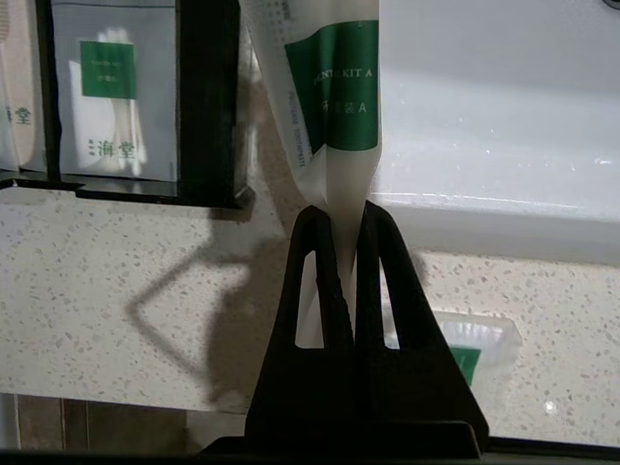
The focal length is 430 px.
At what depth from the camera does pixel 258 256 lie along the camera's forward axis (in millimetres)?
273

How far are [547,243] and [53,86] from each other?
338 mm

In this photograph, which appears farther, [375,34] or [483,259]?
[483,259]

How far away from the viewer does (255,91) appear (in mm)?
249

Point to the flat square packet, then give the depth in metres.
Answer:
[481, 341], 0.281 metres

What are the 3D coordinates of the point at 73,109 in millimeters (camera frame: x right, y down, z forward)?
(-132, -69, 237)

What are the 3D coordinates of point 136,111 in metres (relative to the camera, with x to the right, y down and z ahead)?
(-0.097, -0.067, 0.239)

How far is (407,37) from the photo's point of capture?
373 mm

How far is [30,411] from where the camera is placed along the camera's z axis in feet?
1.951

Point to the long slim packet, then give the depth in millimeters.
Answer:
(341,87), 109 millimeters

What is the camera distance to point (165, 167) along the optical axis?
0.246 meters

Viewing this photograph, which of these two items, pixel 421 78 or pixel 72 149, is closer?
pixel 72 149

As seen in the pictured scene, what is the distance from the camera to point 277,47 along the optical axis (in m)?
0.107

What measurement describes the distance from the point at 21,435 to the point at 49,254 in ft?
1.635

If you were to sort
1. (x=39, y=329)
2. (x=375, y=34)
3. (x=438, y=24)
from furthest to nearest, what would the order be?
1. (x=438, y=24)
2. (x=39, y=329)
3. (x=375, y=34)

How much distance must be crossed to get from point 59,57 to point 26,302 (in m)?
0.161

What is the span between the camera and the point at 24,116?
0.241m

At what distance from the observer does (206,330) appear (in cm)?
28.5

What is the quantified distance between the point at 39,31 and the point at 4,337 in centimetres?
20.0
